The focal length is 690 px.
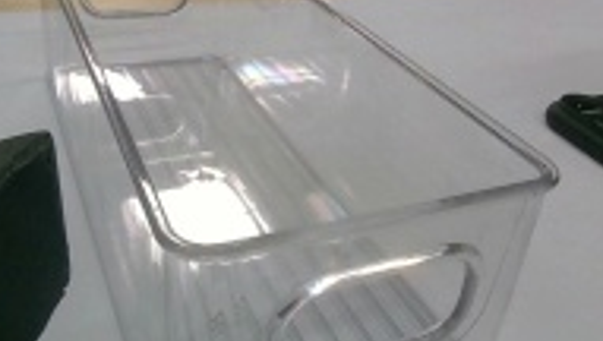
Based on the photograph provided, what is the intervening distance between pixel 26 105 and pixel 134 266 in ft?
0.63

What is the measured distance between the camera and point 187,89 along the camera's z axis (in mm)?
345

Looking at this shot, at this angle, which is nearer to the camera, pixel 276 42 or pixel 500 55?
pixel 276 42

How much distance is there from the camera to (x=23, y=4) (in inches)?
19.25

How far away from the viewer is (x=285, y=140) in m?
0.31

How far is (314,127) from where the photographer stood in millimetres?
287

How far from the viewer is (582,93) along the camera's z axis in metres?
0.40

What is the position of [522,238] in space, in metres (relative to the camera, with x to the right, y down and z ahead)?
(0.055, 0.017, 0.170)

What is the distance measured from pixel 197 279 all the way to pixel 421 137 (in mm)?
102

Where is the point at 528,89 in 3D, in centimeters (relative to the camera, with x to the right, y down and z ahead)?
(13.3, -4.7, 39.3)

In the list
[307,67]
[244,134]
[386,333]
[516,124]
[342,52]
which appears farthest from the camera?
[516,124]

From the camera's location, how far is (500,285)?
17.8 cm

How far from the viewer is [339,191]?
27.5 centimetres

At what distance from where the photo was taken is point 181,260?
0.436 feet

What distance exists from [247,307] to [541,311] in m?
0.13

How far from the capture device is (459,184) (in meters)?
0.20

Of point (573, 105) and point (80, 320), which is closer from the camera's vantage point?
point (80, 320)

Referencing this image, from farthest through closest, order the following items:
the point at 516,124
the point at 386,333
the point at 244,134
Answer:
the point at 516,124
the point at 244,134
the point at 386,333

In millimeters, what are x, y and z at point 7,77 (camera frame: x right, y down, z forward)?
(-150, -48, 350)

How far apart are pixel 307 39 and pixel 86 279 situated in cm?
12.4

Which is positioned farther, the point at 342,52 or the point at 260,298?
the point at 342,52

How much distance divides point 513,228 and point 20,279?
4.70 inches

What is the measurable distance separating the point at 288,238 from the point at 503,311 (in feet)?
0.25
